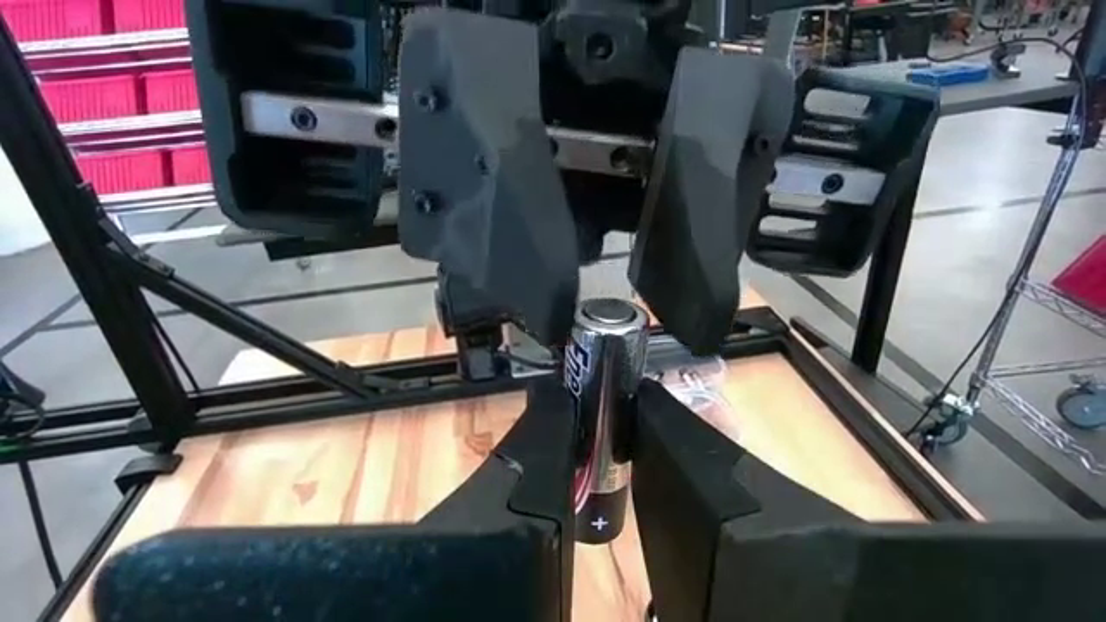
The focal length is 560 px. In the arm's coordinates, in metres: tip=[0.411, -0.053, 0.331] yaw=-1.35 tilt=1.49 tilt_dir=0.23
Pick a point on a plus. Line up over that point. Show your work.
Plus: at (600, 503)
Going straight down, the gripper lands at: (602, 404)
Error right in the image ≈ -0.002 m
Error up in the image ≈ -0.009 m
Image right, in the arm's axes = (cos(yaw), sin(yaw)) = (cos(-1.35), sin(-1.35)) = (0.219, -0.976)
Image up, in the arm's axes = (-sin(yaw), cos(yaw)) = (0.976, 0.219)
Move = error right · image right + error up · image up = -0.002 · (0.219, -0.976) + (-0.009) · (0.976, 0.219) = (-0.009, 0.000) m
Target = tip + move = (0.411, -0.053) + (-0.009, 0.000) = (0.402, -0.053) m
Distance to move = √((-0.009)² + 0.000²) = 0.009 m
Lined up to begin with (within 0.02 m)? 0.009 < 0.02, so yes
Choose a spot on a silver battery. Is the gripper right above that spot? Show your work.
Silver battery: at (603, 406)
Going straight down, the gripper lands at: (602, 404)
Error right in the image ≈ -0.001 m
Error up in the image ≈ -0.007 m
Image right, in the arm's axes = (cos(yaw), sin(yaw)) = (cos(-1.35), sin(-1.35)) = (0.219, -0.976)
Image up, in the arm's axes = (-sin(yaw), cos(yaw)) = (0.976, 0.219)
Move = error right · image right + error up · image up = -0.001 · (0.219, -0.976) + (-0.007) · (0.976, 0.219) = (-0.007, -0.001) m
Target = tip + move = (0.411, -0.053) + (-0.007, -0.001) = (0.404, -0.054) m
Distance to move = √((-0.007)² + (-0.001)²) = 0.007 m
Lined up (within 0.02 m)? 0.007 < 0.02, so yes
